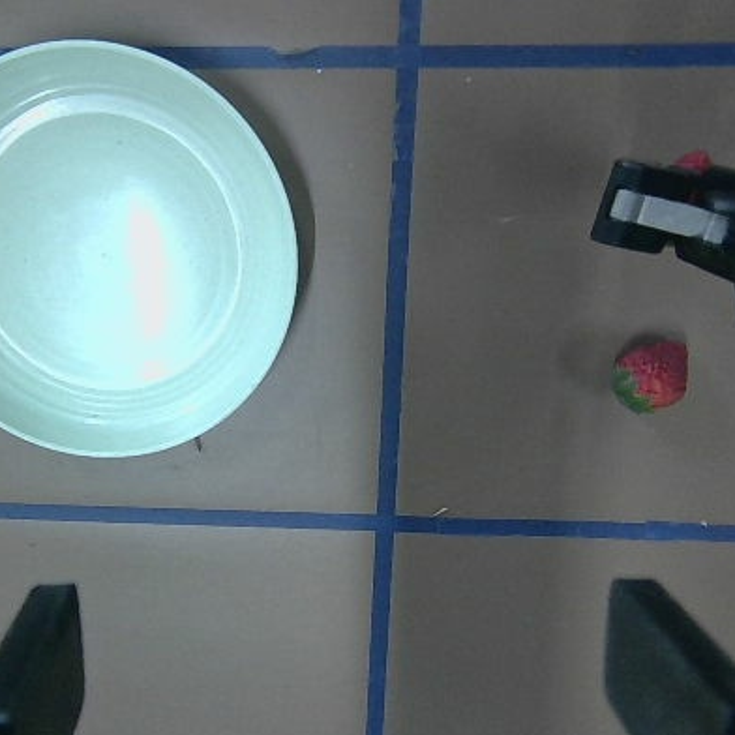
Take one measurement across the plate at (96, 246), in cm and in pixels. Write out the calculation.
Actual size ≈ 19.5 cm
Opposite edges: (92, 42), (92, 454)
Size in the image = 454 − 42 = 412 px
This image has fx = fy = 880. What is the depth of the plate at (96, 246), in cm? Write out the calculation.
Depth = focal length × actual size ÷ size in the image = 880 × 19.5 ÷ 412 = 41.7 cm
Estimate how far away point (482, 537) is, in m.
0.47
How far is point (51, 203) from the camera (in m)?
0.43
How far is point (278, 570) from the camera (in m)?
0.49
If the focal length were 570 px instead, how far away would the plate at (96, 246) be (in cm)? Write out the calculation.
Depth = focal length × actual size ÷ size in the image = 570 × 19.5 ÷ 412 = 27.0 cm
